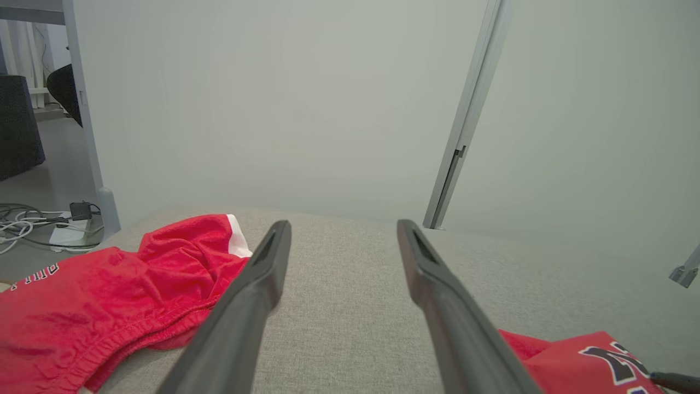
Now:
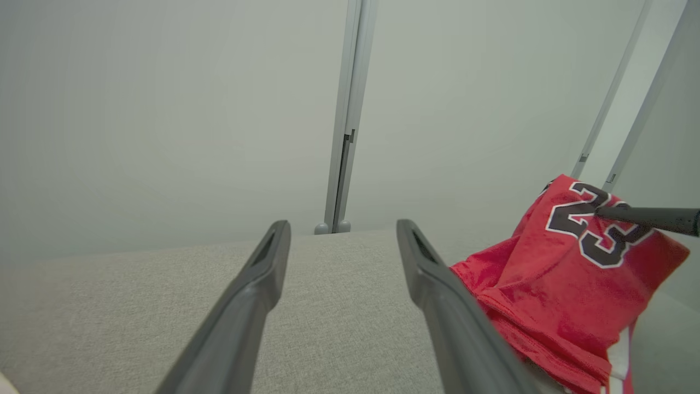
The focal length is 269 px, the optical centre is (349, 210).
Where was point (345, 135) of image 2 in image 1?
[456, 151]
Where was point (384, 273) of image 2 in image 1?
[480, 261]
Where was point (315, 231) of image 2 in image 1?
hidden
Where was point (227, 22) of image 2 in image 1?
[378, 56]
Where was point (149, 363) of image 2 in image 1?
[324, 267]
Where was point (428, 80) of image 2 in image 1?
[546, 106]
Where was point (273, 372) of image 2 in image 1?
[397, 292]
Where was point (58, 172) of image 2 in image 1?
[248, 153]
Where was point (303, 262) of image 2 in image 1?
hidden
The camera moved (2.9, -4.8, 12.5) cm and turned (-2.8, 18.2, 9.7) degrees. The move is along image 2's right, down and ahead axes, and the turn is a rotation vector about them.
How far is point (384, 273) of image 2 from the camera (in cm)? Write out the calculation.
Match in image 1: (480, 261)
Lens distortion: small
With the camera's turn undone = (480, 261) rotated by (2.8, -18.2, -9.7) degrees = (390, 230)
Shift in y = 230 − 273 = -43 px
Pixels from centre = 230 − 210 = 20 px
Depth = (focal length × move down − pixels from centre × move ahead) ÷ shift = (269 × (-4.8) − 20 × 12.5) ÷ (-43) = (-1291.2 − 250) ÷ (-43) = -1541.2 ÷ (-43) = 35.8 cm
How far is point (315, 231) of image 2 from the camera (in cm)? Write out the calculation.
Match in image 1: hidden, so can't triangulate
Depth by eye ≈ 74.9 cm
